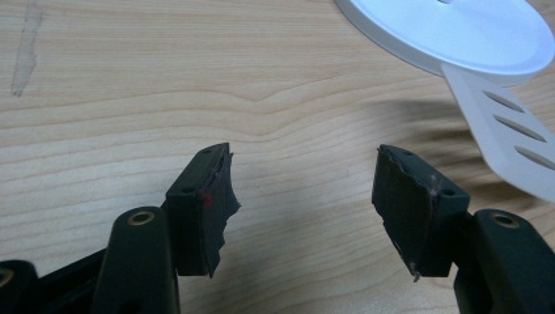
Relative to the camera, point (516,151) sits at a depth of 4.8 in.
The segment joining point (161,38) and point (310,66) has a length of 3.8 in.
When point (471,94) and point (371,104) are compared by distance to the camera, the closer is point (471,94).
